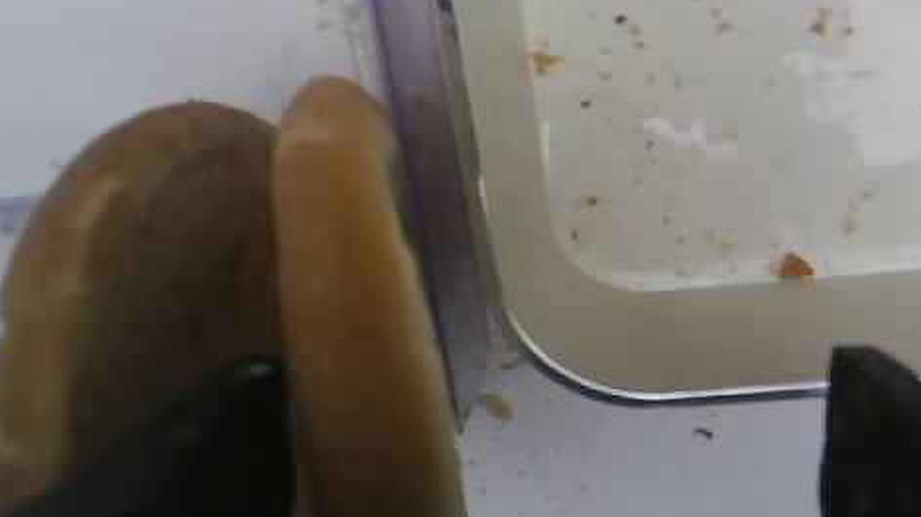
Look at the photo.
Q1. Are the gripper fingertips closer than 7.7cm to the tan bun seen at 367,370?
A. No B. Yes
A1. B.

